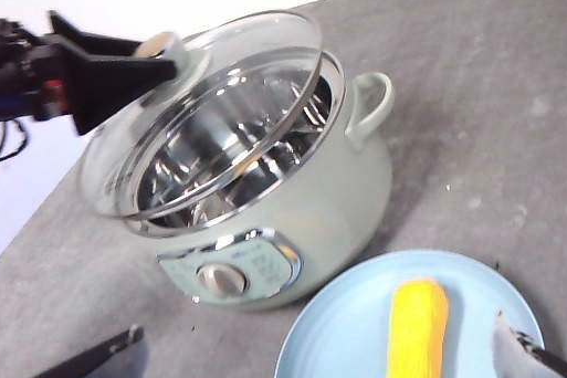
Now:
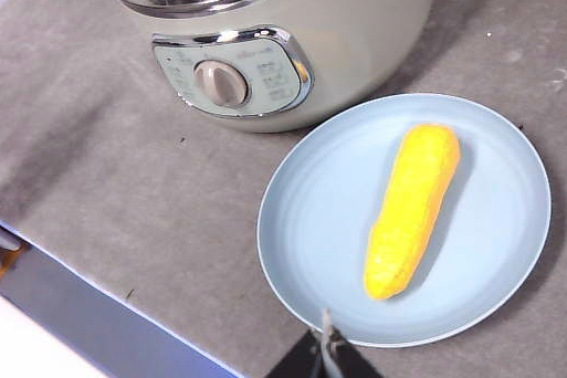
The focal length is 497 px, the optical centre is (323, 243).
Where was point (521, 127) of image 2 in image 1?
[497, 266]
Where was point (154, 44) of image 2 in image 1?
[159, 258]
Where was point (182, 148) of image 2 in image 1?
[194, 337]
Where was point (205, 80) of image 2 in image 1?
[206, 280]
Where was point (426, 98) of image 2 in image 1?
[406, 255]
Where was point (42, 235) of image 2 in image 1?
out of view
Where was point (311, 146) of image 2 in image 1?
[311, 315]
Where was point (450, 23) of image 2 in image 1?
[413, 184]
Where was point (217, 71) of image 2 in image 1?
[216, 271]
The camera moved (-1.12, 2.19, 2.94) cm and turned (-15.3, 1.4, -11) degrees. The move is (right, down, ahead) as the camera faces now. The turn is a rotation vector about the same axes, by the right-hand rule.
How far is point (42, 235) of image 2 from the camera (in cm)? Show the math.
Match in image 1: out of view, so can't triangulate
Estimated depth ~ 46.6 cm
